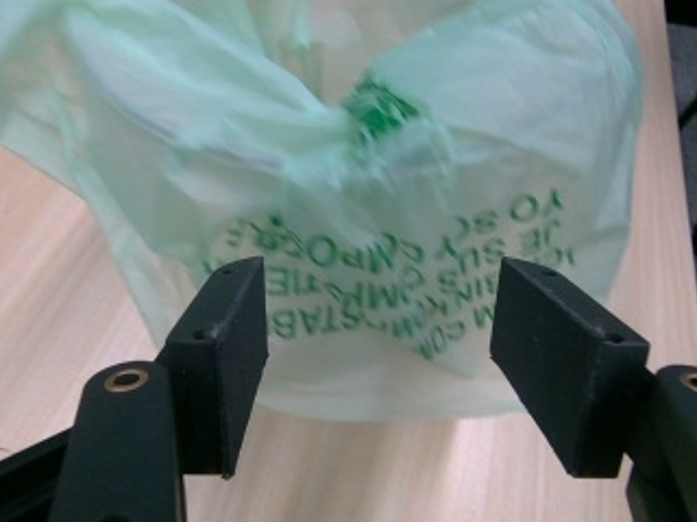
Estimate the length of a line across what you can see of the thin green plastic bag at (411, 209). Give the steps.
Physical size ≈ 17.1 cm
Edges: (92, 209), (628, 209)
Size in pixels = 628 - 92 = 536 px
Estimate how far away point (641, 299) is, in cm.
27.0
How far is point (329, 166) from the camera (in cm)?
12.0
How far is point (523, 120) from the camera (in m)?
0.114
